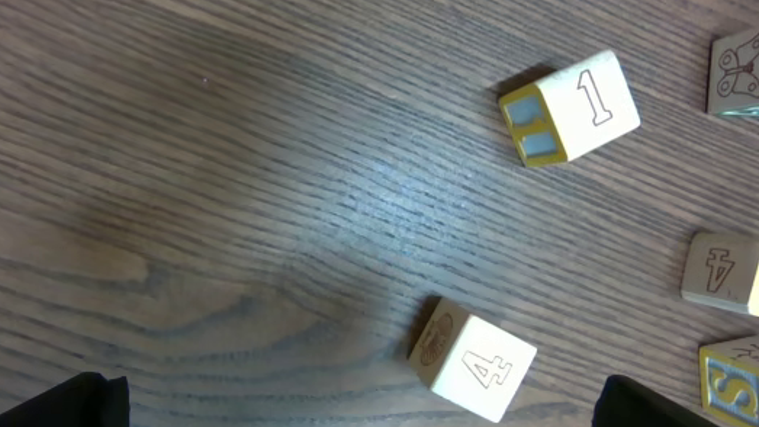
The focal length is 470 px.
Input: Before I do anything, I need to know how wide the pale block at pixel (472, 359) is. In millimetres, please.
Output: ~39 mm
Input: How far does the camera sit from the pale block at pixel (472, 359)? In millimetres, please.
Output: ~163 mm
